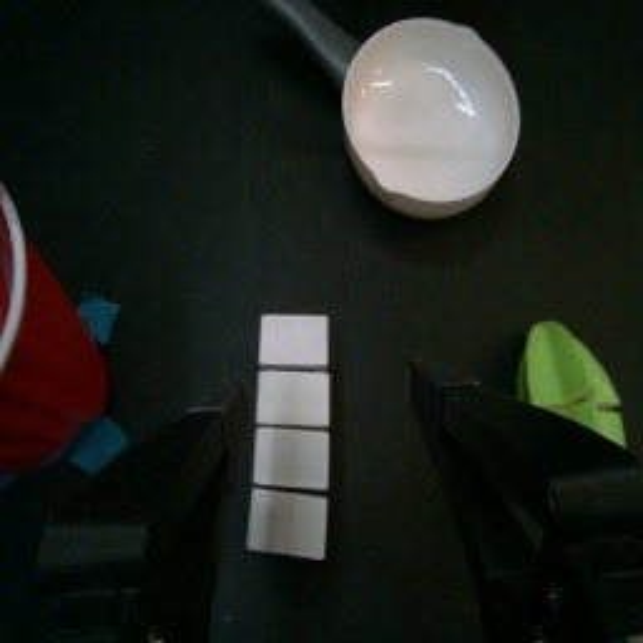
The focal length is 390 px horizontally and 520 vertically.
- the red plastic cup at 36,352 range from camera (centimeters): 15.5
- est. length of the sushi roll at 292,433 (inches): 1.4
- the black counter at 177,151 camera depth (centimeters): 27.3
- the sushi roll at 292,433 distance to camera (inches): 7.8
